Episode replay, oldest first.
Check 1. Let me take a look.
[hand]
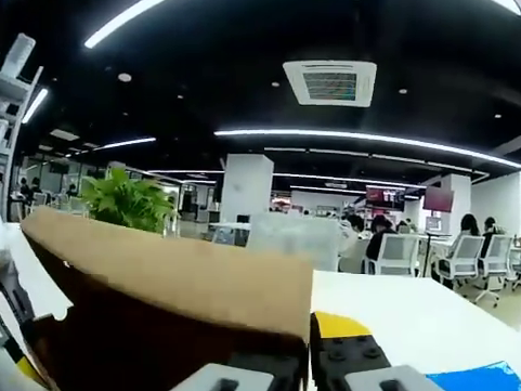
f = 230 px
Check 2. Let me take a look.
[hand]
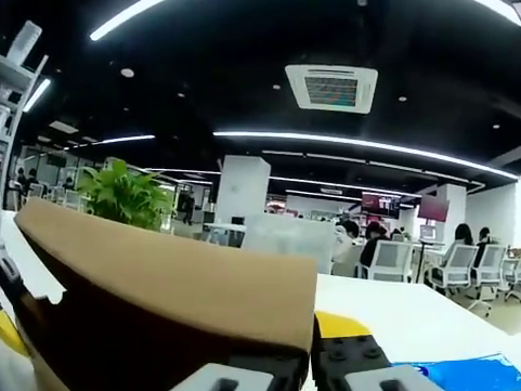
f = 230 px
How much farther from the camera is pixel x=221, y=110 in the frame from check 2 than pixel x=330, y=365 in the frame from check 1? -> 3.38 m.
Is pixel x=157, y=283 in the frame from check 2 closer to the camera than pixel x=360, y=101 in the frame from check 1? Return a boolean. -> True
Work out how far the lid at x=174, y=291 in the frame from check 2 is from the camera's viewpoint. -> 0.08 m.
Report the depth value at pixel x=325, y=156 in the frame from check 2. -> 4.18 m.
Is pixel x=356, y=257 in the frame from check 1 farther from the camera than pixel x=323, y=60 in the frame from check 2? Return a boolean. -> True
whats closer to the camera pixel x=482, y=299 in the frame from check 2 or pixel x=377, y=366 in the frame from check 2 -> Pixel x=377, y=366 in the frame from check 2.
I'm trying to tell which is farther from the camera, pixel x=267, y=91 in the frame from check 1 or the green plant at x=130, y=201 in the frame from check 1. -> Pixel x=267, y=91 in the frame from check 1.
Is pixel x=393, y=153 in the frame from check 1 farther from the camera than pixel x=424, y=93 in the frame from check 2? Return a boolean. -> True
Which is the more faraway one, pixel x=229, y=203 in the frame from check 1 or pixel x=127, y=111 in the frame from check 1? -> Pixel x=229, y=203 in the frame from check 1.
